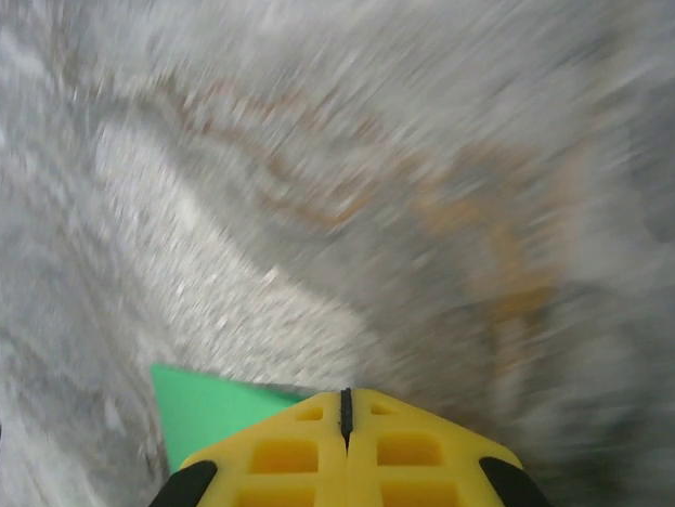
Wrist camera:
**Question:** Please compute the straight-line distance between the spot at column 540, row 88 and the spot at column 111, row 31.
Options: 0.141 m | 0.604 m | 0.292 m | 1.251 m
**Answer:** 0.141 m

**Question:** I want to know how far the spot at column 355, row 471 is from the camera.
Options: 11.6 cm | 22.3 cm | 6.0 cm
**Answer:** 6.0 cm

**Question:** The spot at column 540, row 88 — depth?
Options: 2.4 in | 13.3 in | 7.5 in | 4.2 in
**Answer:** 2.4 in

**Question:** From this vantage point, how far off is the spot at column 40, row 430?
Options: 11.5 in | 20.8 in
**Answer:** 11.5 in

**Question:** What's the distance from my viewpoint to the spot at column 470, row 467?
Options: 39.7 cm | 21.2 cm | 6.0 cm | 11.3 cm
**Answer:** 6.0 cm

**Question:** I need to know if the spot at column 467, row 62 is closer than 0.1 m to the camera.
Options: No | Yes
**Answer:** Yes

